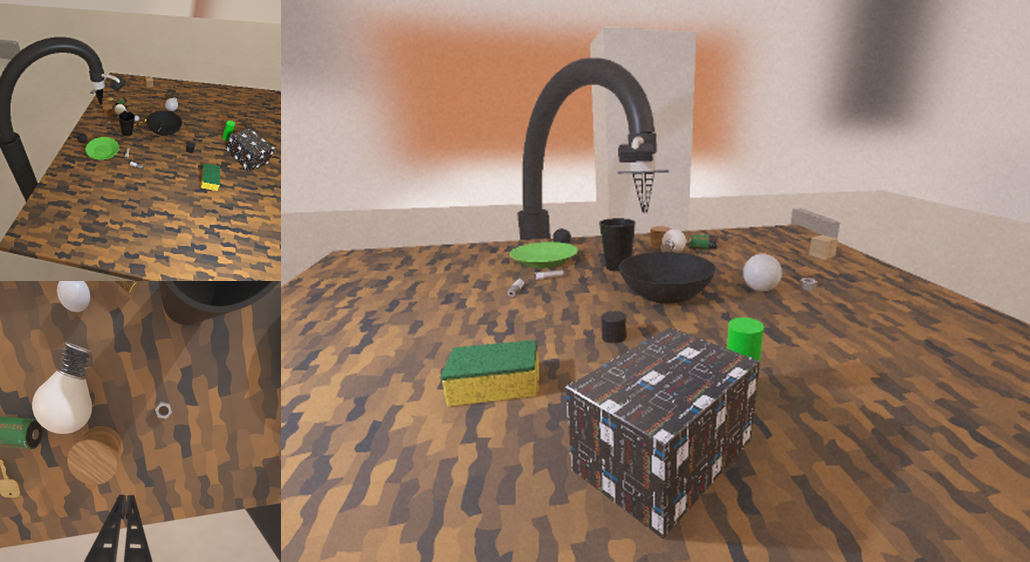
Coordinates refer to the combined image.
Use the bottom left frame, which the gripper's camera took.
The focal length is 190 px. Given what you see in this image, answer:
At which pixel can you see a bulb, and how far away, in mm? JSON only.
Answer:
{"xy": [65, 394], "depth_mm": 165}

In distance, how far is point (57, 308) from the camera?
18.8cm

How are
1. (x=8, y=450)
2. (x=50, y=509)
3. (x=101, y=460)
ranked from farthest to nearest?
1. (x=50, y=509)
2. (x=8, y=450)
3. (x=101, y=460)

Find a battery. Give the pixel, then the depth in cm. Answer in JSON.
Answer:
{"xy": [4, 431], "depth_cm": 19.4}

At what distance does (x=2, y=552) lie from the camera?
1.236 meters

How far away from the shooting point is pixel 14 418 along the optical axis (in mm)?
204

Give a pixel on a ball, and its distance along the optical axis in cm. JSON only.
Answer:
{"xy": [74, 295], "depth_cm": 16.1}

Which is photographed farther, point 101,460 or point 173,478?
point 173,478

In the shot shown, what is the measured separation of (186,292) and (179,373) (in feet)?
0.237

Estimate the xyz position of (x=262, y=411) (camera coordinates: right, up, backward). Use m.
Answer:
(0.132, 0.011, -0.209)

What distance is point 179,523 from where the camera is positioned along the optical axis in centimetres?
110.8

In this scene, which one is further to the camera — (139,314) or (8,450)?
(8,450)

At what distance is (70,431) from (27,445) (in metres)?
0.055

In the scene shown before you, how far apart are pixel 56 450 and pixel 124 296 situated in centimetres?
18.3

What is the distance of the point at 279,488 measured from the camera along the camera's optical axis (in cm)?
23.5

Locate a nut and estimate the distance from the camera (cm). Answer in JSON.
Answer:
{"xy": [166, 414], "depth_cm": 20.8}

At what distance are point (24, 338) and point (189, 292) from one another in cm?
16.8

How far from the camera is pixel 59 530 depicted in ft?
0.881

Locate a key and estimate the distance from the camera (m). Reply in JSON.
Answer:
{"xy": [8, 484], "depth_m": 0.246}

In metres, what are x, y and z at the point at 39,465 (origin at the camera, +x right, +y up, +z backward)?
(-0.126, -0.055, -0.240)

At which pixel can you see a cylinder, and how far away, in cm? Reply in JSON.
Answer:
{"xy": [95, 455], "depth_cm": 18.5}

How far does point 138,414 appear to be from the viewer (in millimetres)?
216

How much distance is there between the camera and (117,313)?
187 millimetres
